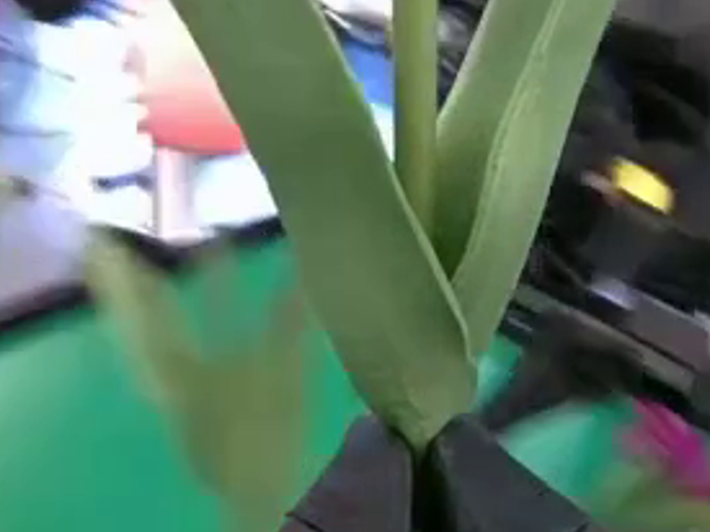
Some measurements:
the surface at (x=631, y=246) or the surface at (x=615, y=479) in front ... the surface at (x=631, y=246)
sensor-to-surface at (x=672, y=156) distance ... 34.9cm
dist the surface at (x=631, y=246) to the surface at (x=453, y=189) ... 25.0cm
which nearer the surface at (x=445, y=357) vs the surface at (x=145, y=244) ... the surface at (x=445, y=357)
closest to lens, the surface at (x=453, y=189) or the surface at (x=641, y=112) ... the surface at (x=453, y=189)
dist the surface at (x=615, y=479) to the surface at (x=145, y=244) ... 43.5cm
